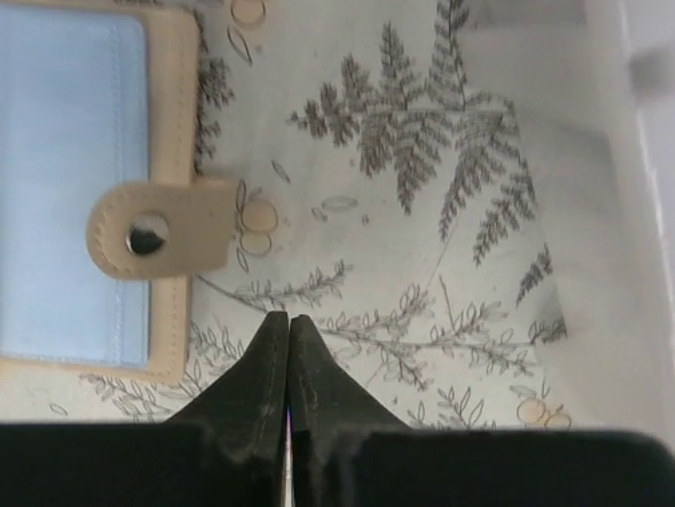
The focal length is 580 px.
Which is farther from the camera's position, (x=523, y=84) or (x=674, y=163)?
(x=523, y=84)

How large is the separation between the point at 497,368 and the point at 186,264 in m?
0.10

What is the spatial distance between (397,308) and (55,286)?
0.10 metres

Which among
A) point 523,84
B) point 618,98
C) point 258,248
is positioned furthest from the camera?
point 258,248

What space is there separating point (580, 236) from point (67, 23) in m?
0.14

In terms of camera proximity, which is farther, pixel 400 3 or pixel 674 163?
pixel 400 3

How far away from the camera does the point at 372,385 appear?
0.591 ft

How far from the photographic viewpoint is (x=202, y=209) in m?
0.13

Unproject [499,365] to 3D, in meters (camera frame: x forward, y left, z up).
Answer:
(0.180, -0.049, -0.034)

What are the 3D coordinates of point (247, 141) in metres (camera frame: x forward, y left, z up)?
(0.151, 0.024, 0.029)

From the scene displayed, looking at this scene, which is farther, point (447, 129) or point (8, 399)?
point (8, 399)

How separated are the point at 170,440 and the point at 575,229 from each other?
0.488 ft

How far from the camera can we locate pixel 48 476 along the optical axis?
30 mm

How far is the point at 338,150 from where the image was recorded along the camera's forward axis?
0.15 meters

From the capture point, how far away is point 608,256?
163 mm

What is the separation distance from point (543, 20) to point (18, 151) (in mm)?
130

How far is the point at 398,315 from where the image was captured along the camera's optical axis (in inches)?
6.76

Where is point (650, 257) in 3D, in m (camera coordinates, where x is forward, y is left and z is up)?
(0.084, -0.044, -0.001)

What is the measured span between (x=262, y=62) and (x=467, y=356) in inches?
4.08

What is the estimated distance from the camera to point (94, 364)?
170mm

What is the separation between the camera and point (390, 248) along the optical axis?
0.538ft

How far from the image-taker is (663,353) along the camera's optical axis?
0.09 metres

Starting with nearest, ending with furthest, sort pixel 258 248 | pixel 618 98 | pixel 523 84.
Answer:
pixel 618 98 → pixel 523 84 → pixel 258 248
